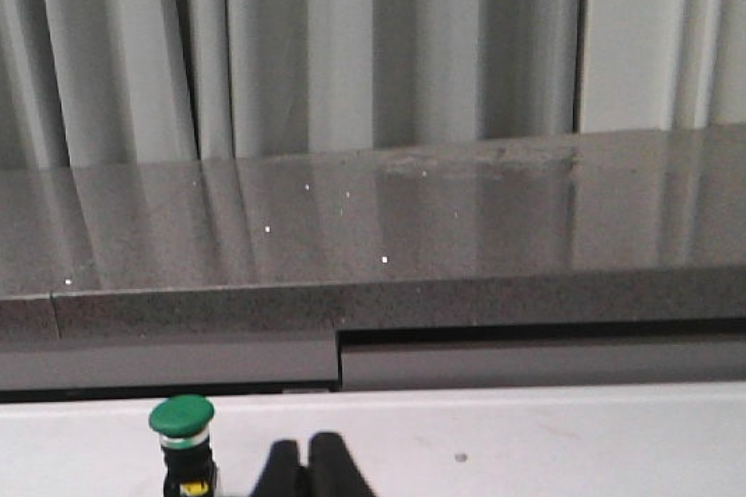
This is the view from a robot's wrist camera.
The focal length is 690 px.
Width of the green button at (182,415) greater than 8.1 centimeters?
No
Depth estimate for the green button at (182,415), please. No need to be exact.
Around 40 centimeters
